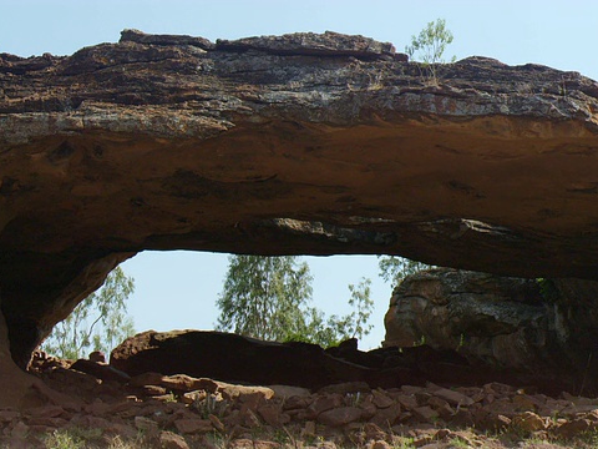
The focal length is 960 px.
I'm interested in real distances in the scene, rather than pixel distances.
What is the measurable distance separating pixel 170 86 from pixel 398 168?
233 centimetres

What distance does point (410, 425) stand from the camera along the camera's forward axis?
768 cm

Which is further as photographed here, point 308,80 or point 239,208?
point 239,208

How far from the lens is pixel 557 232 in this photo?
35.4ft

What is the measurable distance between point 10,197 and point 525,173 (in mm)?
4928

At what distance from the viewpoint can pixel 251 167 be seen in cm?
891

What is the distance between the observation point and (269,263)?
76.3 ft

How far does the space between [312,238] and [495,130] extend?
408 centimetres

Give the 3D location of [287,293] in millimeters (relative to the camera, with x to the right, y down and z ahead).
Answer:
(-290, 1689, 23533)

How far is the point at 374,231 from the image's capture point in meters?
11.6

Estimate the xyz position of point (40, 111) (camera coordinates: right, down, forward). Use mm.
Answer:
(-2193, -957, 8113)

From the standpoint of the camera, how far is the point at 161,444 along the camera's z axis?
23.2ft

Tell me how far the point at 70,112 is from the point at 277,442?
10.4 feet

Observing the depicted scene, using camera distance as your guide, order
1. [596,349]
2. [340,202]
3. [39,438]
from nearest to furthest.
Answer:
[39,438]
[340,202]
[596,349]

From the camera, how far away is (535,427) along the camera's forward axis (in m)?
7.34

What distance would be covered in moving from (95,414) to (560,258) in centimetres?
618

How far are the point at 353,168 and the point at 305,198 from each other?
964 millimetres

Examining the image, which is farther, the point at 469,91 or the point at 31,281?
the point at 31,281

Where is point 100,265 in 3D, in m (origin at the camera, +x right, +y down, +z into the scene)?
(-2.55, 0.52, 12.28)

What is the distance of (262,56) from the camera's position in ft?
28.0

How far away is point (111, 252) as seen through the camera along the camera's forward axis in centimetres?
1178

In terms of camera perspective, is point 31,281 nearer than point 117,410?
No

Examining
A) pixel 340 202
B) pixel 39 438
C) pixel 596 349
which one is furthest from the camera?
pixel 596 349
